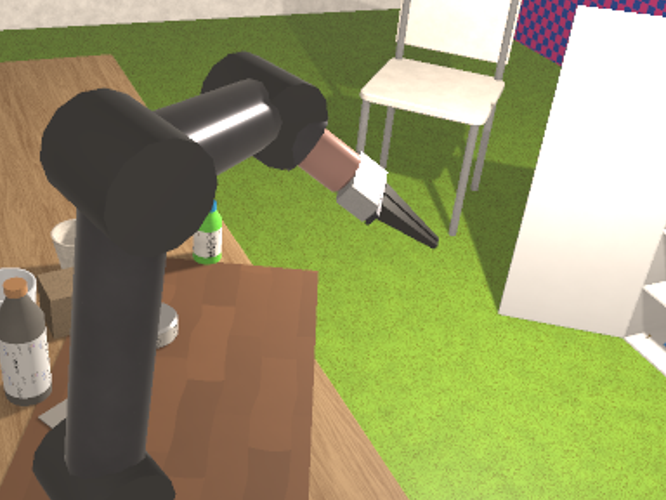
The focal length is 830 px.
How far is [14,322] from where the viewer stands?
1.079 m

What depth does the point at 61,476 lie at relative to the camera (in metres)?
0.858

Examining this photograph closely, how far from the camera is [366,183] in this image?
105.5cm

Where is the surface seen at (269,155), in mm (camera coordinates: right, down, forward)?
(-75, -112, 983)

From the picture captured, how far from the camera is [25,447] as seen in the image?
42.89 inches

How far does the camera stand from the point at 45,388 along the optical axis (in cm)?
115.9

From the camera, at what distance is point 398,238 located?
9.691 ft

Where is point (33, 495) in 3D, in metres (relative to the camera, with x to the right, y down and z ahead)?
(-0.374, 0.306, 1.026)

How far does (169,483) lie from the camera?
878 mm

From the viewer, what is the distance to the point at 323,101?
100.0 cm

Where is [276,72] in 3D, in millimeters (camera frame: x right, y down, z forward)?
(-67, -211, 986)

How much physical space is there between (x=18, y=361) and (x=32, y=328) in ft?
0.181

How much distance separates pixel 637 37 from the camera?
2.121 meters
